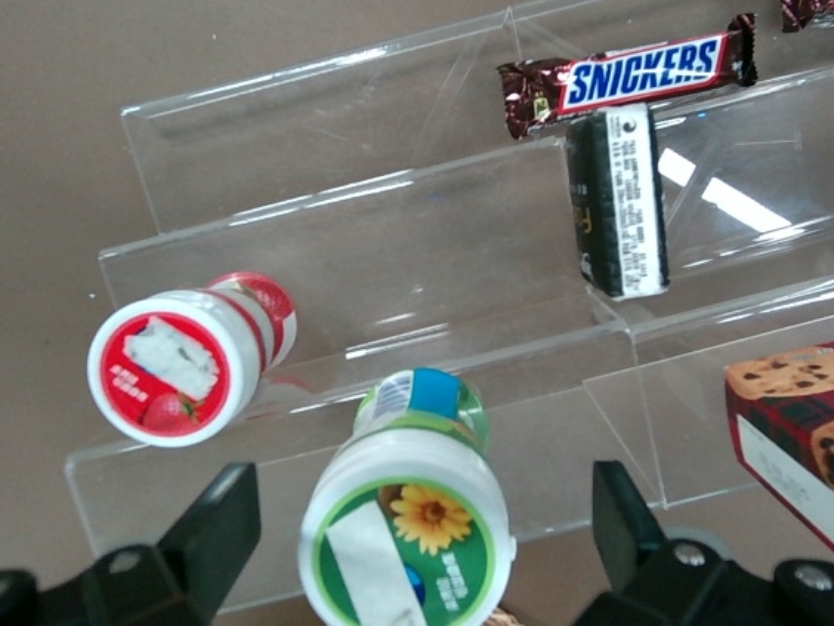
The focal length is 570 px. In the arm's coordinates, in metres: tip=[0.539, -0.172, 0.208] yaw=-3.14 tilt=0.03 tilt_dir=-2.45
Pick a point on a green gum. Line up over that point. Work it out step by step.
Green gum: pixel (404, 536)
Going straight down, the gripper lands at: (428, 467)
Error right in the image ≈ -0.005 m
Error up in the image ≈ -0.010 m
Image right, in the arm's axes = (cos(yaw), sin(yaw)) = (cos(-3.14), sin(-3.14)) = (-1.000, -0.002)
Image up, in the arm's axes = (-sin(yaw), cos(yaw)) = (0.002, -1.000)
Move = error right * image right + error up * image up = -0.005 * (-1.000, -0.002) + (-0.010) * (0.002, -1.000) = (0.005, 0.010) m
New position = tip + move = (0.539, -0.172) + (0.005, 0.010) = (0.544, -0.162) m
Distance to move = sqrt(0.005^2 + 0.010^2) = 0.011 m
Lined up before moving (within 0.02 m)? 0.011 < 0.02, so yes
